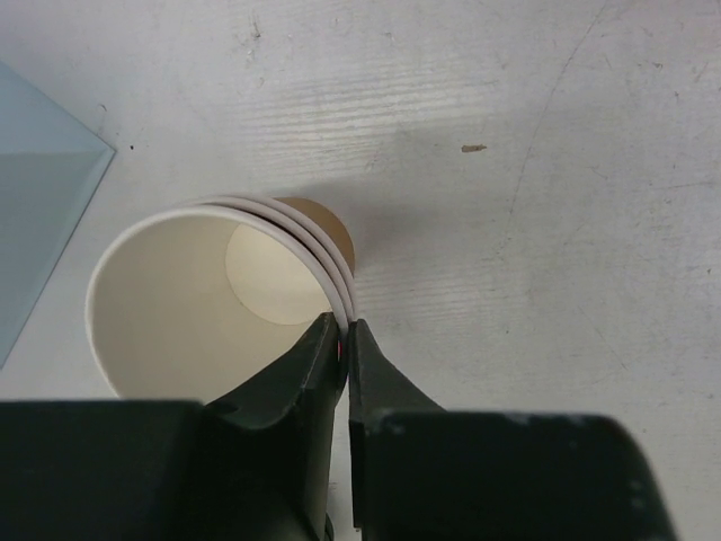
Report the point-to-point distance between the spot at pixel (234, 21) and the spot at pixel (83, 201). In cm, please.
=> About 13.3 centimetres.
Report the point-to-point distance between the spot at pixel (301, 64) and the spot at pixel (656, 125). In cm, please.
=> About 17.7 centimetres.
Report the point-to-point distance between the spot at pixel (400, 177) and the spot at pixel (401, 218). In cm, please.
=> About 2.2 centimetres.
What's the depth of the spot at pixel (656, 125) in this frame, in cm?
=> About 21.2 centimetres.
